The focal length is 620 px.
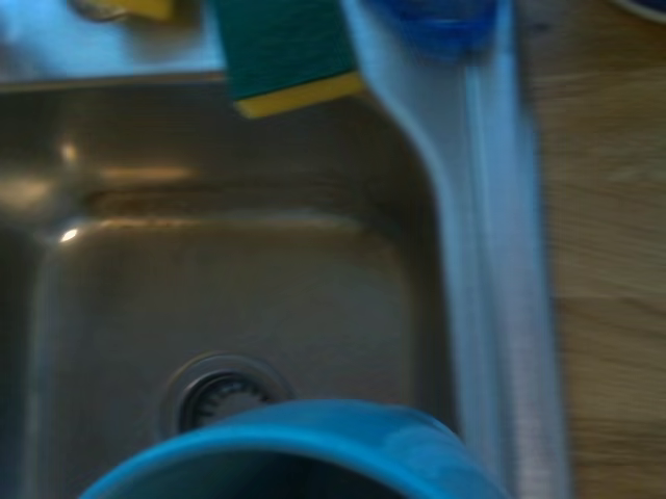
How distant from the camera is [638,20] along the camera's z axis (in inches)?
11.68
